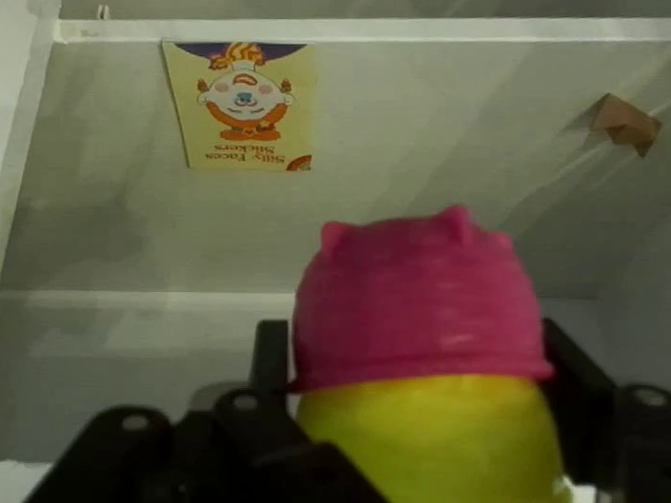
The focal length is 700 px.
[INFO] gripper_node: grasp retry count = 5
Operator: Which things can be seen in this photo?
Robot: A sticker booklet, a brown scrap, a pink and yellow rounded object, black gripper parts and a pale shelf-like surface
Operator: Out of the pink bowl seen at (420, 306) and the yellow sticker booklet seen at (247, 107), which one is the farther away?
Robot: the yellow sticker booklet
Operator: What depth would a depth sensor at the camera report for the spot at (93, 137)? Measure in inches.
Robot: 21.4 inches
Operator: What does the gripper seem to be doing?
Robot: Holding a pink and yellow object
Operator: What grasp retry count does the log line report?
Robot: 5
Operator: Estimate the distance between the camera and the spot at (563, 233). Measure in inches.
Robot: 27.3 inches
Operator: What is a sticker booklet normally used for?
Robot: It holds stickers that can be peeled off and stuck onto things.
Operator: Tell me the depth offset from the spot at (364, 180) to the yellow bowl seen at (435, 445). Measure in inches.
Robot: -18.6 inches
